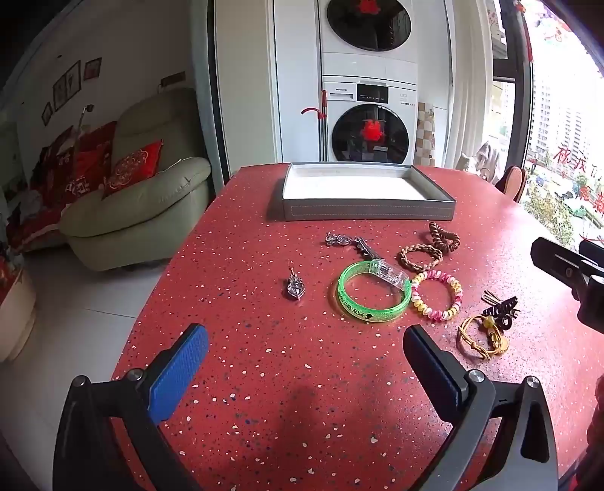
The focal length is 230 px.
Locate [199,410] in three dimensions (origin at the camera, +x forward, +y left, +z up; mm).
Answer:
(140, 82, -119)

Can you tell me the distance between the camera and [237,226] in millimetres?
359

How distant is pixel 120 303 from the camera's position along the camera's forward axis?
3.086 feet

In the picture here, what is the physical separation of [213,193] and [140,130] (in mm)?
820

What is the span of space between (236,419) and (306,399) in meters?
0.055

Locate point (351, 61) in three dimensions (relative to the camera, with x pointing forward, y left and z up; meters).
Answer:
(0.962, -0.271, 1.133)

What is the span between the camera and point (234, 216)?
15.19 inches

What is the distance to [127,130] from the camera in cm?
114.4

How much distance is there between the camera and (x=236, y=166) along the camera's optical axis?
112.7cm

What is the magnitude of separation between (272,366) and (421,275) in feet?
0.598

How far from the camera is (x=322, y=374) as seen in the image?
16.7 cm

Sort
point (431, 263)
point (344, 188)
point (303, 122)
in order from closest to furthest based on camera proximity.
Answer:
point (431, 263) < point (344, 188) < point (303, 122)

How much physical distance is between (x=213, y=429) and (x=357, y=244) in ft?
0.864

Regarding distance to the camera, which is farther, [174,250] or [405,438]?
[174,250]

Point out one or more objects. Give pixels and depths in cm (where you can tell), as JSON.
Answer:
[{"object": "silver charm", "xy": [295, 289], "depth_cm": 23.7}, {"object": "green bangle", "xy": [373, 298]}]

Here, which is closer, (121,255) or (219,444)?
(219,444)

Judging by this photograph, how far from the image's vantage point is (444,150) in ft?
4.570

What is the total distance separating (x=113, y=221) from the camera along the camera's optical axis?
2.824 feet
